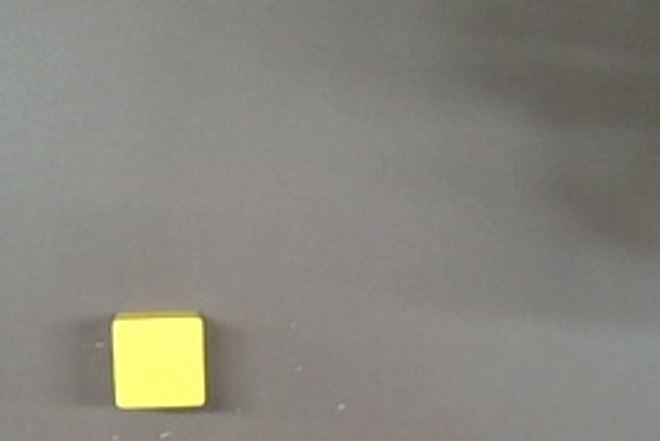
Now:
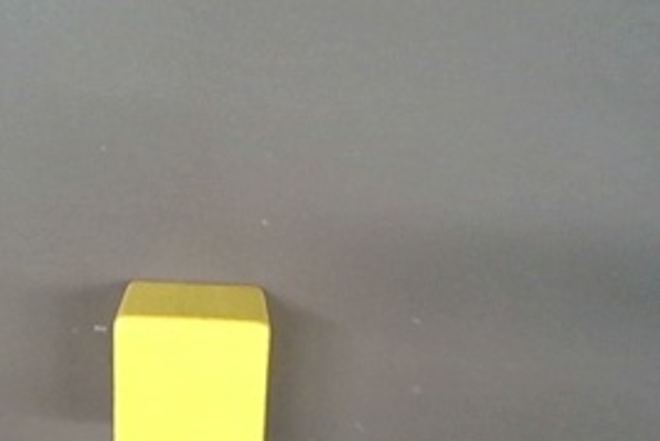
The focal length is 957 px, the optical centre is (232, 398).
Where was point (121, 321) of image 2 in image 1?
[116, 322]
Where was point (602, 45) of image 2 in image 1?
[381, 154]
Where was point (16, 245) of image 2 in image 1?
[46, 294]
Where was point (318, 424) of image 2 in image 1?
[241, 396]
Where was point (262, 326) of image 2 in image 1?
[198, 319]
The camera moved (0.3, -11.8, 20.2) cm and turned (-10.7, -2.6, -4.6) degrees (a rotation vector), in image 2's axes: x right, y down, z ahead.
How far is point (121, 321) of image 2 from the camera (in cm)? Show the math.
Same point in image 1: (116, 322)
Lens distortion: small
Without the rotation = (116, 322) rotated by (10.7, 2.6, 4.6) degrees = (171, 130)
Parallax in y = 130 - 321 = -191 px
Pixels from centre = 130 - 398 = -268 px
Depth = (focal length * move down - pixels from centre * move ahead) / parallax = (957 * (-11.8) - (-268) * 20.2) / (-191) = (-11292.6 - (-5413.6)) / (-191) = -5879 / (-191) = 30.8 cm
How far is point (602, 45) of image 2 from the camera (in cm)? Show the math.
Same point in image 1: (381, 154)
Lens distortion: small
Without the rotation = (381, 154) rotated by (10.7, 2.6, 4.6) degrees = (466, -35)
Parallax in x = 466 - 602 = -136 px
Pixels from centre = 466 - 232 = 234 px
Depth = (focal length * move right - pixels from centre * move ahead) / parallax = (957 * 0.3 - 234 * 20.2) / (-136) = (287.1 - 4726.8) / (-136) = -4439.7 / (-136) = 32.6 cm
